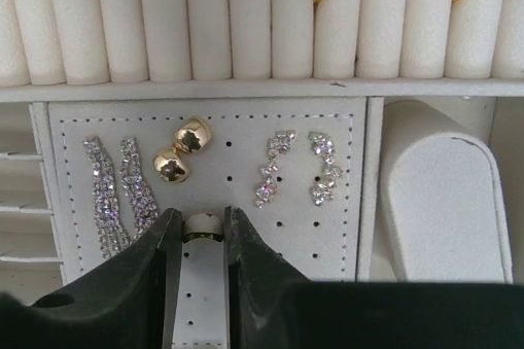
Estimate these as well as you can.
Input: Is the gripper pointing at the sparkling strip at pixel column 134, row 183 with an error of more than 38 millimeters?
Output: nope
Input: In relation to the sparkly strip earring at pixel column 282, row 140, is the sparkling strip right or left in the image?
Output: left
